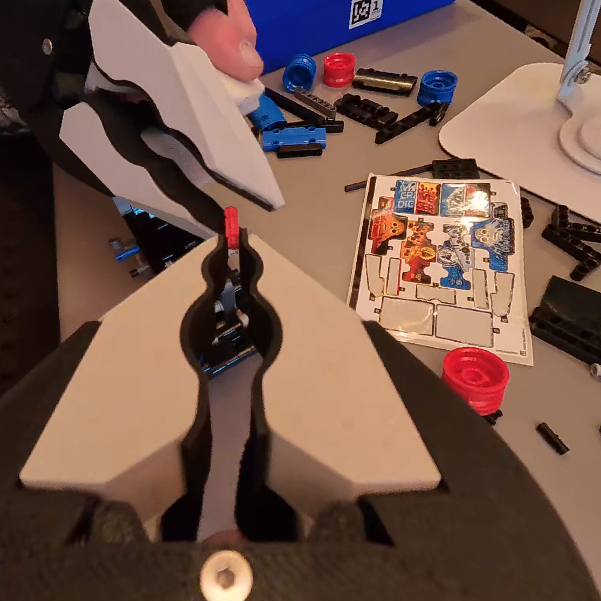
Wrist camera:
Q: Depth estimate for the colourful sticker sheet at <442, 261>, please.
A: 31.8cm
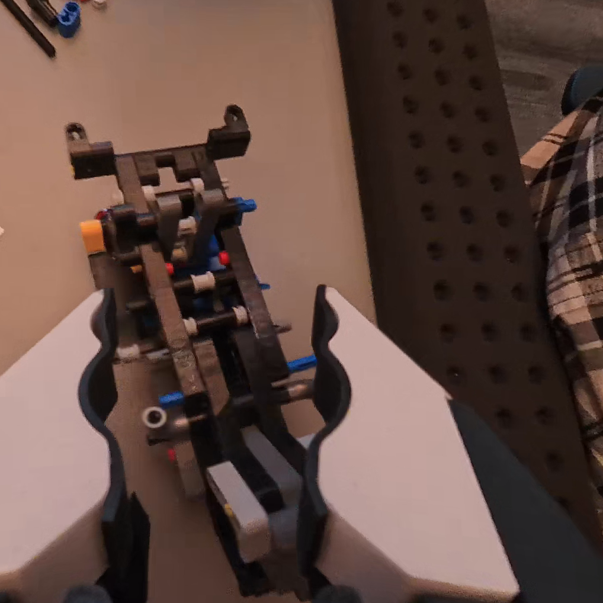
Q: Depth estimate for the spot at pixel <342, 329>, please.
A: 11.5cm
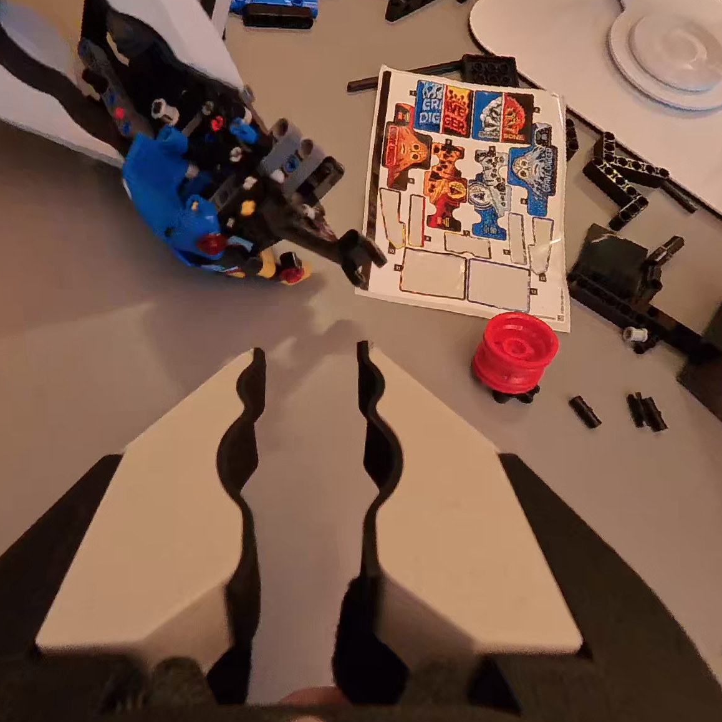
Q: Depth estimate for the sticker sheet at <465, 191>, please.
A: 28.2cm
